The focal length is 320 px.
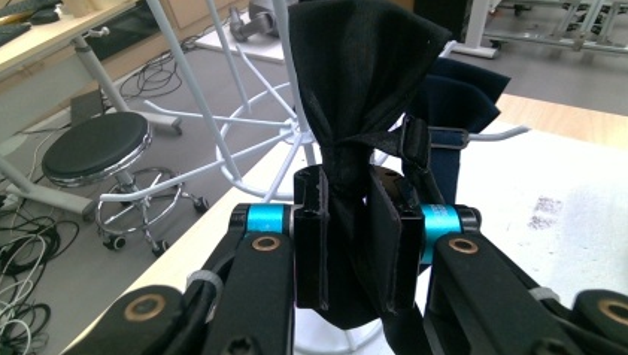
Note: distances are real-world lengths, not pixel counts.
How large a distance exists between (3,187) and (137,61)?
3.872ft

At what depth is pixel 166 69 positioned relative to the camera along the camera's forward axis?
7.380 ft

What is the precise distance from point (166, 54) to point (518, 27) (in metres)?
2.378

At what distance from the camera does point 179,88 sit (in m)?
2.039

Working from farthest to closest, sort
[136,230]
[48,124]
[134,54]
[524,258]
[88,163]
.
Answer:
1. [134,54]
2. [48,124]
3. [136,230]
4. [88,163]
5. [524,258]

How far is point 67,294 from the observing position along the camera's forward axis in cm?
112.0

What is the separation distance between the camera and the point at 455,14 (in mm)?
1850

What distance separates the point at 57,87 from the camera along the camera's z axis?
1471 mm

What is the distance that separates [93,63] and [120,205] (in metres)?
0.728

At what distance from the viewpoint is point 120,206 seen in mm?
1325

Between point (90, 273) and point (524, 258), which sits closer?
point (524, 258)

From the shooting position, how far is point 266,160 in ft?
1.659

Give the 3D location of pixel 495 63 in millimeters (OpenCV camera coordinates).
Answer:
(1001, -628, 1770)

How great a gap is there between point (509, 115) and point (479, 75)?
16.69 inches

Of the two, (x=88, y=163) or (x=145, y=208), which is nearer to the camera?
(x=88, y=163)

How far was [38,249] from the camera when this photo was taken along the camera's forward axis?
1.274m

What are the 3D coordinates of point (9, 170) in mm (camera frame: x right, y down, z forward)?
(-1253, -28, 1323)
